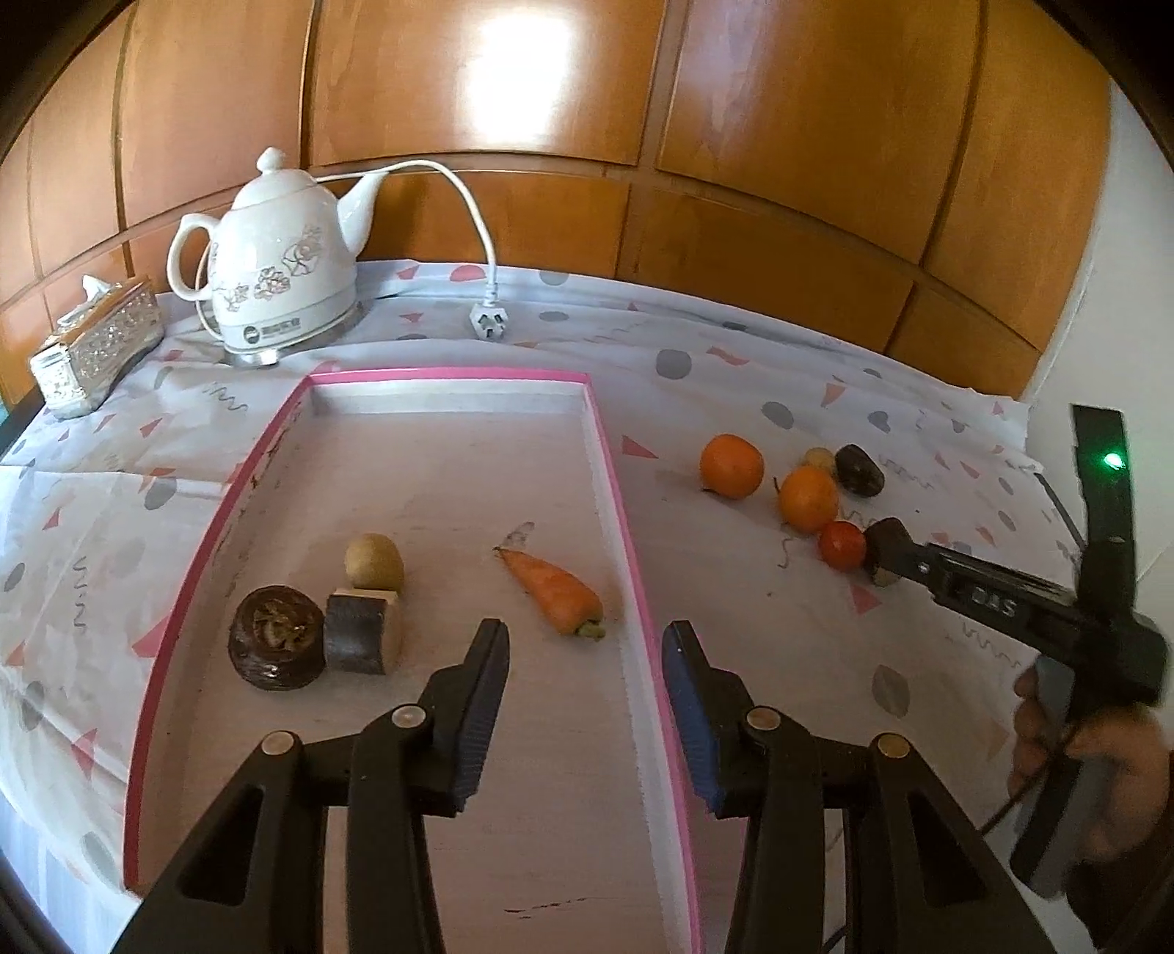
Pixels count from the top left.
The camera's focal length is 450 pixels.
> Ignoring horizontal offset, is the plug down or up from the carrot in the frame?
Up
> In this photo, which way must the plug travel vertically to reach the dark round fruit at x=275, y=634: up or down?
Down
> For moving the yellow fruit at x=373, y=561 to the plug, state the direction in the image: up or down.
Up
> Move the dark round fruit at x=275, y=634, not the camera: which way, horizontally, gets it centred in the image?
Right
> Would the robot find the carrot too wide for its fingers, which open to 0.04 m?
No
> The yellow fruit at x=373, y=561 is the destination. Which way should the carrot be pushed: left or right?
Left
